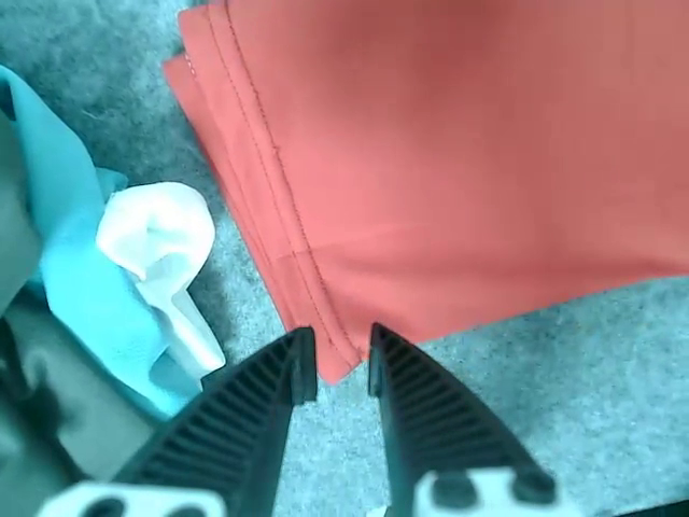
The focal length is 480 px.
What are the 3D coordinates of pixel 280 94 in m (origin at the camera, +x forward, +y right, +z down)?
(0.187, -0.024, -0.064)

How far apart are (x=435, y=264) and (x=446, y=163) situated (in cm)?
4.2

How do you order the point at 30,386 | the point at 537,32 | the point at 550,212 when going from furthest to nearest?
the point at 550,212, the point at 537,32, the point at 30,386

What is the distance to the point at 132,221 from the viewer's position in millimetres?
154

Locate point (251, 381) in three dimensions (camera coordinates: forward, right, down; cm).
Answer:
(10.7, -2.0, 2.7)

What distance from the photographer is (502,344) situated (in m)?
0.229

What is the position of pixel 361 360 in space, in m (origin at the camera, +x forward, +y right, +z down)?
(0.224, 0.008, 0.046)

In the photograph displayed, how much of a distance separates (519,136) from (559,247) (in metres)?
0.050

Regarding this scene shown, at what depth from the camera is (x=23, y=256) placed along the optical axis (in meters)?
0.133

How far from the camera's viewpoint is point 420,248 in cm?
20.4

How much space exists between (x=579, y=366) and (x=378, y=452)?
0.351 ft

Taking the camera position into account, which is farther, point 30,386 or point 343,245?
point 343,245

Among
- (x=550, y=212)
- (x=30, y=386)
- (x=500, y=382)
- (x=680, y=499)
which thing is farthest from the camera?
(x=680, y=499)

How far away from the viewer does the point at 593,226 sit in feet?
0.665

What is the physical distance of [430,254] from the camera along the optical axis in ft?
0.672

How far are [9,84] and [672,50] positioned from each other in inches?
9.30

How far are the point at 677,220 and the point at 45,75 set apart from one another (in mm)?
256

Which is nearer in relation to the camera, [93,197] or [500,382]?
[93,197]

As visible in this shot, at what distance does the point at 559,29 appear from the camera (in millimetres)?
180

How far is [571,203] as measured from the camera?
20.0 cm

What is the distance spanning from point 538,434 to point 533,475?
7.52 inches

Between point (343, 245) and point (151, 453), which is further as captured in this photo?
point (343, 245)

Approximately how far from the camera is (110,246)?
14.4 centimetres
